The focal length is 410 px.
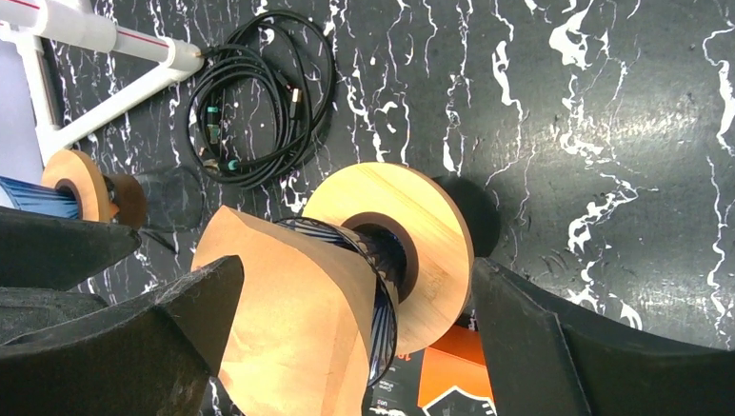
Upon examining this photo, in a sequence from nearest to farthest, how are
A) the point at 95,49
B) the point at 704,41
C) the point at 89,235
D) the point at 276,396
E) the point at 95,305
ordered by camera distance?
the point at 95,305, the point at 276,396, the point at 89,235, the point at 704,41, the point at 95,49

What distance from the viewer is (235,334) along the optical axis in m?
0.183

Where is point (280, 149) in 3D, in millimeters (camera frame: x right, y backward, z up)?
(-93, -447, 62)

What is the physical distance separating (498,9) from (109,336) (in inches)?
14.19

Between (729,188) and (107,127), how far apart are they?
2.464 feet

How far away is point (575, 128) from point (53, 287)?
364 millimetres

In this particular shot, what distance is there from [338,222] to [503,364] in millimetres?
165

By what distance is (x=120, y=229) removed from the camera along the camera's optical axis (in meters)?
0.235

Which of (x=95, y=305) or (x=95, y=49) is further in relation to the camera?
(x=95, y=49)

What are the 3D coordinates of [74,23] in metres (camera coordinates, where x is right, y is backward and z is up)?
(-0.267, -0.381, 0.168)

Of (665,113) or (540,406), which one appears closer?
(540,406)

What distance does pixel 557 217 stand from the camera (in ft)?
1.087

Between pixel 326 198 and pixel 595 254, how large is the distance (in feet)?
0.712

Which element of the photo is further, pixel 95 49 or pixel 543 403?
pixel 95 49

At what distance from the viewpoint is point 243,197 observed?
507 millimetres

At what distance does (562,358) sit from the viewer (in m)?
0.078

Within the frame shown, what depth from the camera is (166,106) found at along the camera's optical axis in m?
0.564

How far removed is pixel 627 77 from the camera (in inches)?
11.78

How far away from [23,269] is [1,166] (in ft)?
2.316

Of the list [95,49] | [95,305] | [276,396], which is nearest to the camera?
[95,305]

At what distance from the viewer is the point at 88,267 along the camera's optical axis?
9.17 inches

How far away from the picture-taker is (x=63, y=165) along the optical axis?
1.424 feet

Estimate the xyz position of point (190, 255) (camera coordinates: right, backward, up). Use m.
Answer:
(-0.241, -0.566, -0.065)
